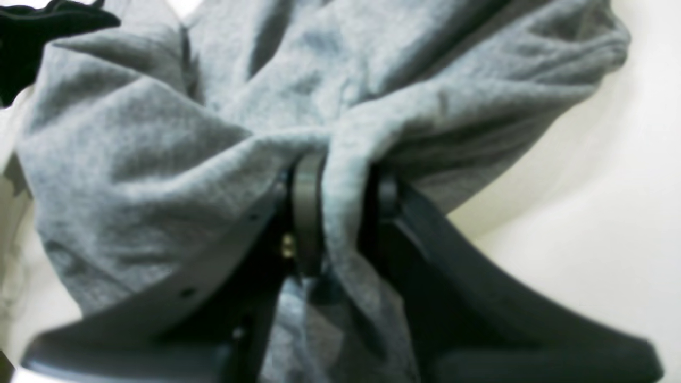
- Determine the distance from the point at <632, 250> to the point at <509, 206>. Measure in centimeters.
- 5.1 centimeters
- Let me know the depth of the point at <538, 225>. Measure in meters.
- 0.131 meters
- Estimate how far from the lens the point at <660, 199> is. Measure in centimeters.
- 12.3 centimeters
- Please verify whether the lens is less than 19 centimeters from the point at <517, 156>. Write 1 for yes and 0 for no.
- 1
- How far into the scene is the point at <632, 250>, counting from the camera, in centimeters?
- 12.2 centimeters
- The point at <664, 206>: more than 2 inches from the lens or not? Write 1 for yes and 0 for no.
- 1
